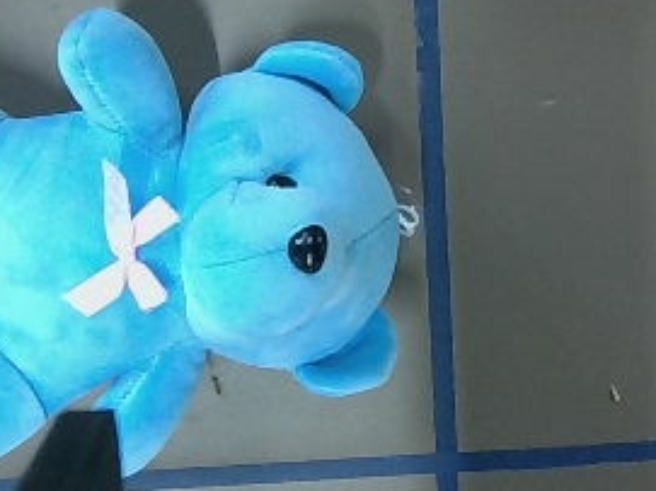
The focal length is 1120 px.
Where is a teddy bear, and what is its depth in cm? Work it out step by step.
Location: (129, 245)
Edges: (60, 45), (175, 428)
Size in pixels = sqrt((175 - 60)^2 + (428 - 45)^2) = 400 px
Real size: about 15.3 cm
Distance from the camera = focal length * real size / size in pixels = 1120 * 15.3 / 400 = 42.8 cm
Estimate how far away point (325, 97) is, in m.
0.45
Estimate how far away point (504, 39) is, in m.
0.47
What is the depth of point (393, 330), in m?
0.46
